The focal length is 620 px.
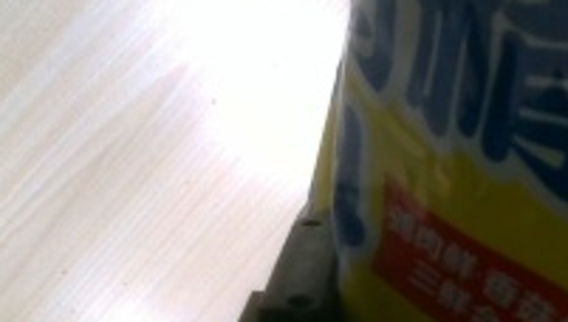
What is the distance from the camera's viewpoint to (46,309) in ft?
0.954

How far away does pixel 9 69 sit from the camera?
24.6 cm

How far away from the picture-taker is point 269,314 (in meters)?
0.082

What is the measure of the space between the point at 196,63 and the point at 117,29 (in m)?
0.035

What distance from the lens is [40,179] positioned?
274mm

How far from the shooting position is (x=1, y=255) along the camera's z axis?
0.912 feet

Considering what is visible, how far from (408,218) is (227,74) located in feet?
0.749

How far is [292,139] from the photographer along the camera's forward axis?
0.309 m

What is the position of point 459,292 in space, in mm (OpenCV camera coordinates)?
(19, 14, 64)

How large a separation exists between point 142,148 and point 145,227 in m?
0.036

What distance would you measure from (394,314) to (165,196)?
231 millimetres

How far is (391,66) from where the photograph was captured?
0.233 ft

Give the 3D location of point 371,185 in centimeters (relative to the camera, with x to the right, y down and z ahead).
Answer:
(1.1, 0.3, 7.6)

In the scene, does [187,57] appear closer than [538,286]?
No

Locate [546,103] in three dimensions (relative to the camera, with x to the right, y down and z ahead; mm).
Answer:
(24, -5, 53)

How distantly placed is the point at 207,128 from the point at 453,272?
9.38 inches

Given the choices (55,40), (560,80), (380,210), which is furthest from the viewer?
(55,40)

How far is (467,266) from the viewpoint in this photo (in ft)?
0.206

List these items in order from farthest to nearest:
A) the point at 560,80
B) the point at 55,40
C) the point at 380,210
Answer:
1. the point at 55,40
2. the point at 380,210
3. the point at 560,80

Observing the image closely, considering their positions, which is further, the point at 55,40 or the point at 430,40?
the point at 55,40

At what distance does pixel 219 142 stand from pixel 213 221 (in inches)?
1.53

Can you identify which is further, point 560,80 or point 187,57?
point 187,57

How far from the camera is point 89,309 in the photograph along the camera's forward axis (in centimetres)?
29.7
